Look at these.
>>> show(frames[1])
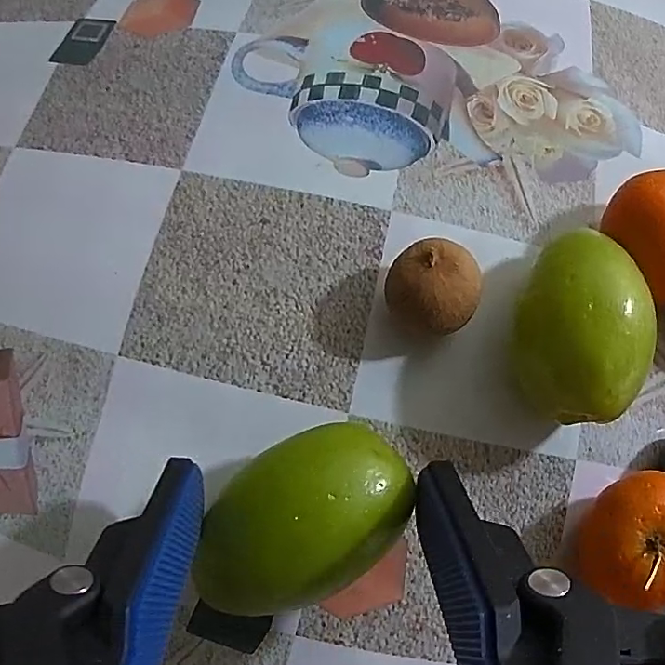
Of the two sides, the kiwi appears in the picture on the right.
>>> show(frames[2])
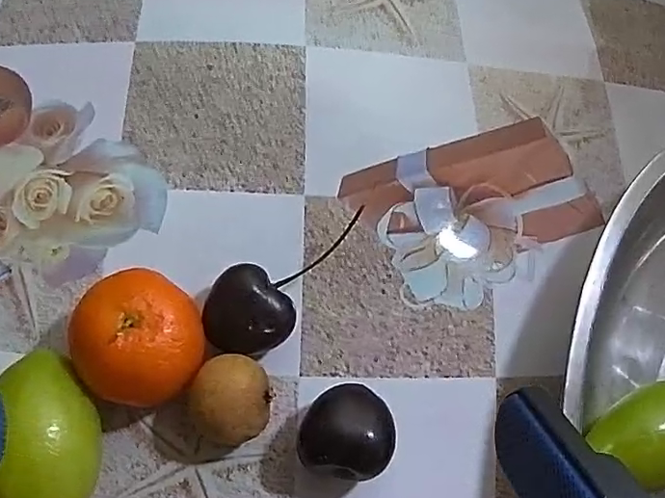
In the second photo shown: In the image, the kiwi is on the left.
